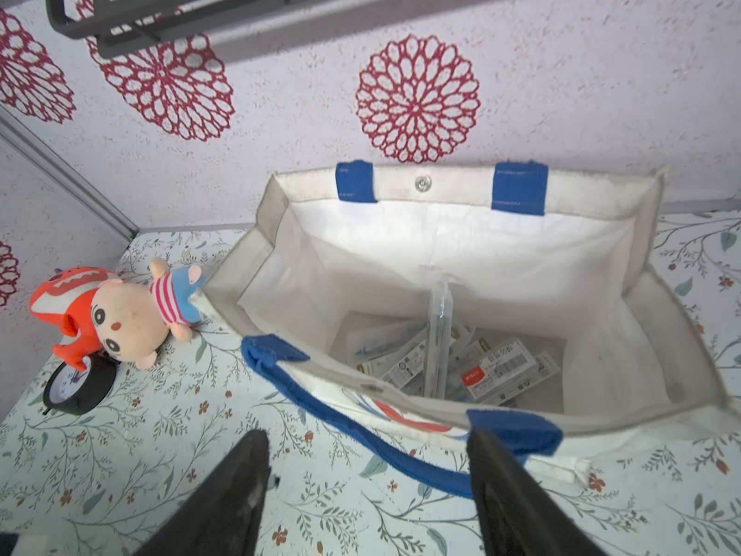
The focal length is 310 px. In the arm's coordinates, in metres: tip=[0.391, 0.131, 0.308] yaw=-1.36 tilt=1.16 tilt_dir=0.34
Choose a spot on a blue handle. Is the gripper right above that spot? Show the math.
Blue handle: pixel (525, 431)
Spot straight below the gripper: (449, 514)
Gap right in the picture ≈ 0.056 m
Gap up in the picture ≈ 0.018 m
Picture right, in the arm's axes = (cos(yaw), sin(yaw)) = (cos(-1.36), sin(-1.36)) = (0.209, -0.978)
Picture up, in the arm's axes = (-sin(yaw), cos(yaw)) = (0.978, 0.209)
Move = gap right × picture right + gap up × picture up = 0.056 × (0.209, -0.978) + 0.018 × (0.978, 0.209) = (0.029, -0.051) m
New position = tip + move = (0.391, 0.131) + (0.029, -0.051) = (0.420, 0.080) m
Distance to move = √(0.029² + (-0.051)²) = 0.059 m
Lined up (within 0.02 m)? 0.059 ≥ 0.02, so no
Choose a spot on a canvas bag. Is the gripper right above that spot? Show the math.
Canvas bag: pixel (535, 238)
Spot straight below the gripper: (449, 514)
Gap right in the picture ≈ 0.105 m
Gap up in the picture ≈ 0.155 m
Picture right, in the arm's axes = (cos(yaw), sin(yaw)) = (cos(-1.36), sin(-1.36)) = (0.209, -0.978)
Picture up, in the arm's axes = (-sin(yaw), cos(yaw)) = (0.978, 0.209)
Move = gap right × picture right + gap up × picture up = 0.105 × (0.209, -0.978) + 0.155 × (0.978, 0.209) = (0.174, -0.070) m
New position = tip + move = (0.391, 0.131) + (0.174, -0.070) = (0.565, 0.061) m
Distance to move = √(0.174² + (-0.070)²) = 0.188 m
Lined up (within 0.02 m)? 0.188 ≥ 0.02, so no
